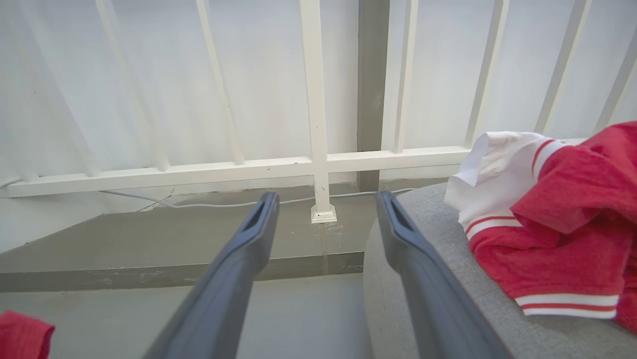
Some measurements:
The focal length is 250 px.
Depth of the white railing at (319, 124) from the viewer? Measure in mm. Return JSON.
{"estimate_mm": 577}
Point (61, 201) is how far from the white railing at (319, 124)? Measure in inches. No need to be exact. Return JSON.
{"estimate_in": 33}
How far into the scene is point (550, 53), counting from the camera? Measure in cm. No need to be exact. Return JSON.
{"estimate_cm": 74}
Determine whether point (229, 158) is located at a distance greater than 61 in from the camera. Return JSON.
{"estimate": false}
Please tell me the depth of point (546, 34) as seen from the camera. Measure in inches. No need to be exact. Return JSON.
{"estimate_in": 28}
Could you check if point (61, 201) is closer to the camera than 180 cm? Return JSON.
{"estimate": true}
